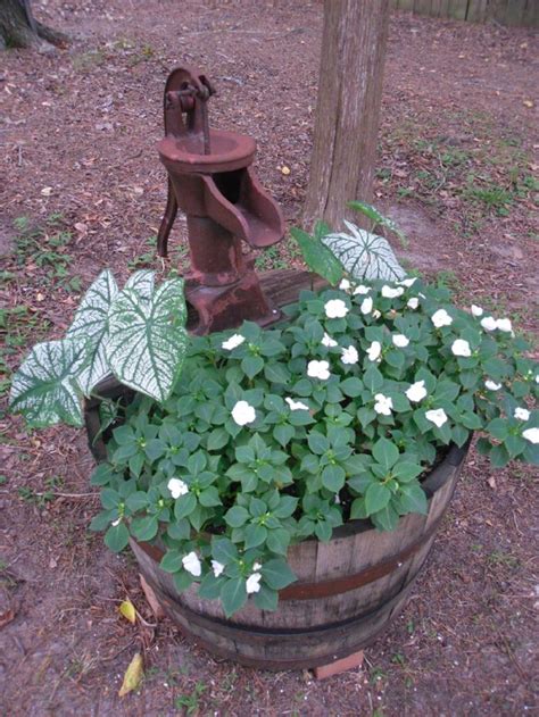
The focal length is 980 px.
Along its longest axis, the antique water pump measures 0.41 meters.
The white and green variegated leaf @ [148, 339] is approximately 0.11 meters in width.
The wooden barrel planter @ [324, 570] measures 0.63 meters across.
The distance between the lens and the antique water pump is 1.51 meters.
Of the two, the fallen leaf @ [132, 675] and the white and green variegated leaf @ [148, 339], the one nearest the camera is the white and green variegated leaf.
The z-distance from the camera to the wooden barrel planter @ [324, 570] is 1.49 meters.
